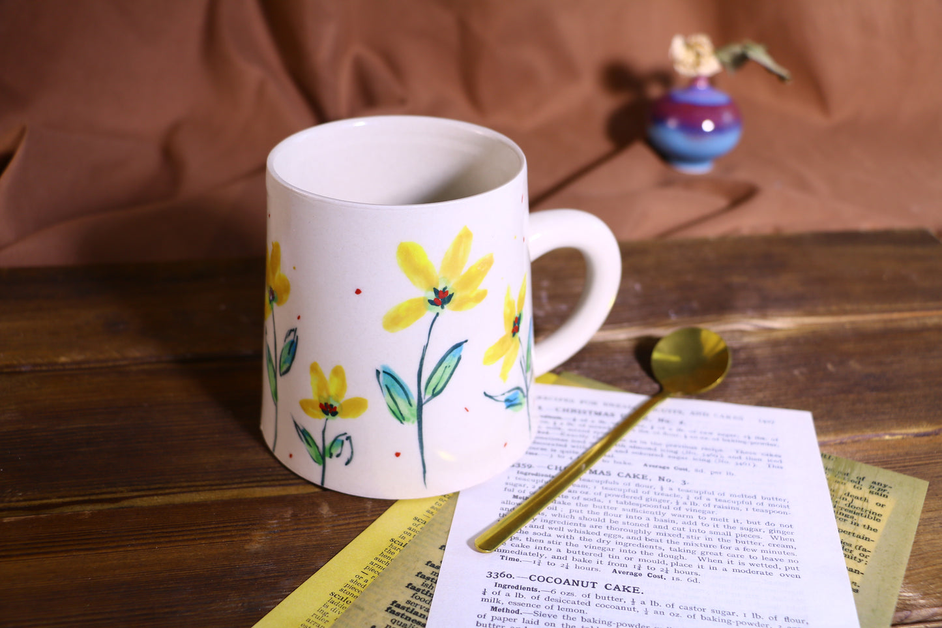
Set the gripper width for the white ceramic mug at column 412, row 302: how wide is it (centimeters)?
8.9 cm.

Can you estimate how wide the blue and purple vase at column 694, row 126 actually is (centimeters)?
4.1 cm.

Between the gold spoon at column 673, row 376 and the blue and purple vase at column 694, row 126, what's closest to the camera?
The gold spoon.

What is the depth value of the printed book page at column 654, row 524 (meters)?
0.302 m.

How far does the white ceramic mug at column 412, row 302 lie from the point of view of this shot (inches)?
11.1 in.

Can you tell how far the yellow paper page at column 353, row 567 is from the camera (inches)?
11.4 in.

